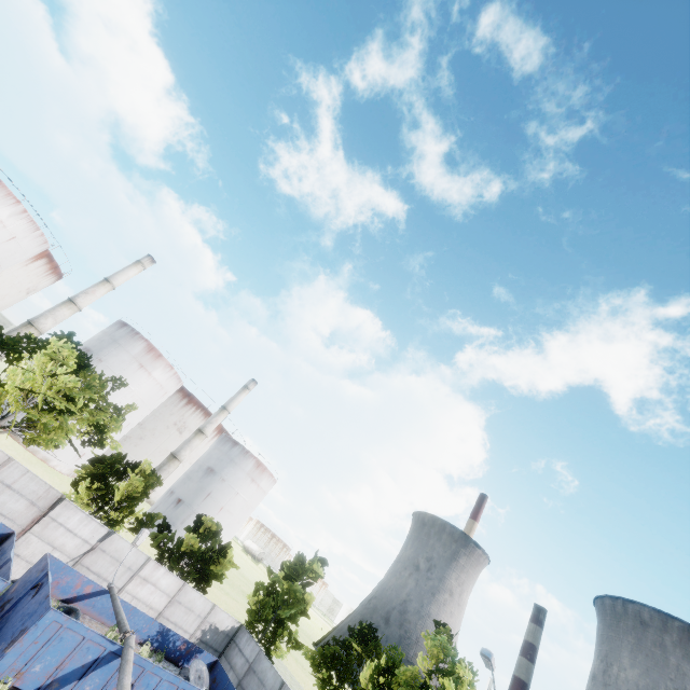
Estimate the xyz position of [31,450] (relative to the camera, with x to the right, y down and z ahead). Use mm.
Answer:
(-35149, 11797, 38719)

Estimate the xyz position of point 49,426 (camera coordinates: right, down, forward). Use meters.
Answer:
(-17.63, 4.85, 20.55)

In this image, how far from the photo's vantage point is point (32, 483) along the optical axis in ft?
55.5

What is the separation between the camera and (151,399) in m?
48.0

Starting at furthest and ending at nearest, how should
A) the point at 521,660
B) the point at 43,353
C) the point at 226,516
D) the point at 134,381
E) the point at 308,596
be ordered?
the point at 521,660 → the point at 226,516 → the point at 134,381 → the point at 308,596 → the point at 43,353

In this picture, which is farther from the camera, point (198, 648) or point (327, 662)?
point (327, 662)

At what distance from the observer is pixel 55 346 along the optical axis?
63.5 ft

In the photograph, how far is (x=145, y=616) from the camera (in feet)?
57.4

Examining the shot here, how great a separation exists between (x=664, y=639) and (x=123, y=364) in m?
103

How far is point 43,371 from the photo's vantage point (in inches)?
738

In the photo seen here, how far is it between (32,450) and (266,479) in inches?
1230

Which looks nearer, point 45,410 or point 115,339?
point 45,410

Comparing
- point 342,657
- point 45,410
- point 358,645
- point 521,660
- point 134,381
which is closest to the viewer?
point 45,410

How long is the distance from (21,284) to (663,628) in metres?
146

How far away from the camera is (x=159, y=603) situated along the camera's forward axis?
2048 centimetres

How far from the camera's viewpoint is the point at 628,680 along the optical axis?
6241 centimetres

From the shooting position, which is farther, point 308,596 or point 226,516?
point 226,516

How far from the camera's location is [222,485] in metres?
54.0

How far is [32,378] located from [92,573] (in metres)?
11.2

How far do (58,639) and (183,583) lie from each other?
1041cm

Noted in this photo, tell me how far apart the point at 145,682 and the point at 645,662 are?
9108 cm

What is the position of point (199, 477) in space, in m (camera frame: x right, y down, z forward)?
(-22.92, 20.88, 54.53)

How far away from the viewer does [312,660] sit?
24.6 meters
